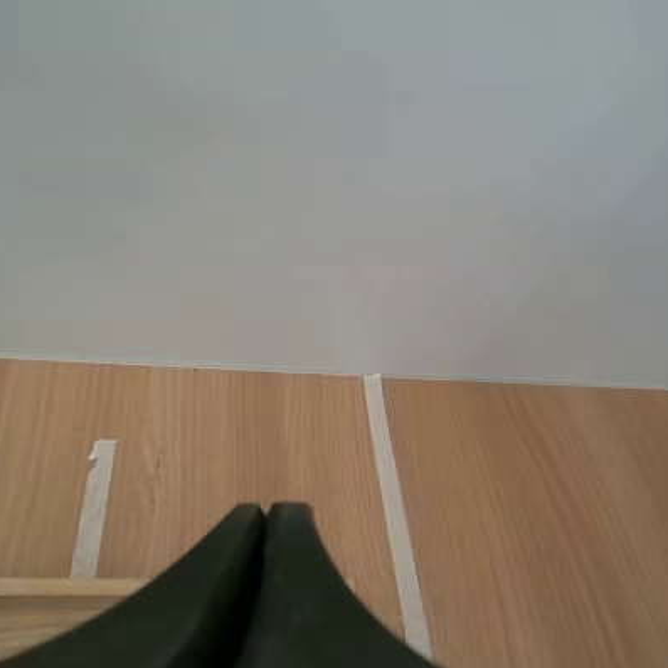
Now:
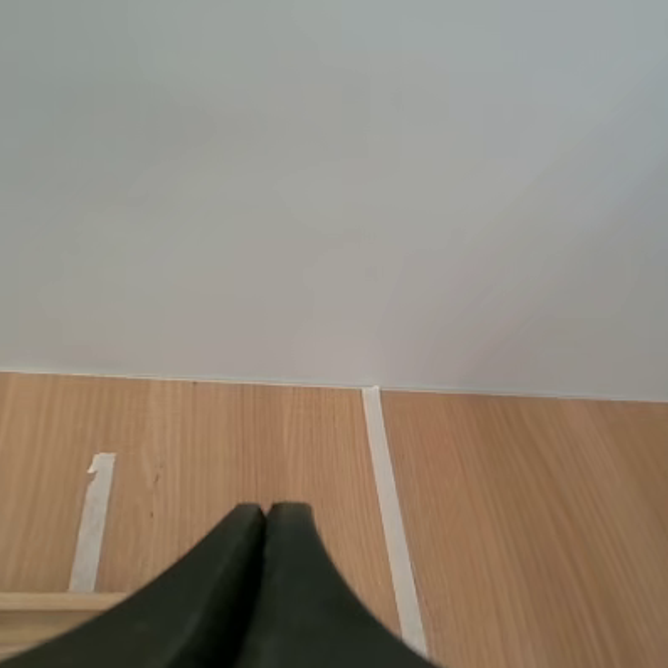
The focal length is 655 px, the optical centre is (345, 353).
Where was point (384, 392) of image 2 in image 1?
[385, 380]
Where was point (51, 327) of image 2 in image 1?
[51, 313]
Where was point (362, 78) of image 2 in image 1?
[363, 60]
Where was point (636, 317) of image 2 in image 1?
[639, 303]
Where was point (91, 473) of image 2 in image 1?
[92, 460]
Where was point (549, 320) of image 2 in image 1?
[551, 307]
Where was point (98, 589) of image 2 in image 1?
[99, 575]
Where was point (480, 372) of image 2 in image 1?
[482, 359]
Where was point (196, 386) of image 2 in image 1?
[196, 373]
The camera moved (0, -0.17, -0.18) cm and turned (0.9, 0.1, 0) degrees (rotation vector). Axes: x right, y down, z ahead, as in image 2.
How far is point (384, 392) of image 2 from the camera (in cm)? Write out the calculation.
Same point in image 1: (385, 380)
Lens distortion: small
Corrected for the turn = (385, 380) rotated by (-0.9, -0.1, 0) degrees = (384, 390)
Parallax in y = 390 - 392 = -2 px, too small to triangulate
Depth by eye ≈ 44.5 cm
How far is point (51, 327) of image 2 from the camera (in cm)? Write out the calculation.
Same point in image 1: (51, 313)
Lens distortion: small
Corrected for the turn = (51, 313) rotated by (-0.9, -0.1, 0) degrees = (50, 323)
Parallax in y = 323 - 327 = -4 px, too small to triangulate
Depth by eye ≈ 37.9 cm
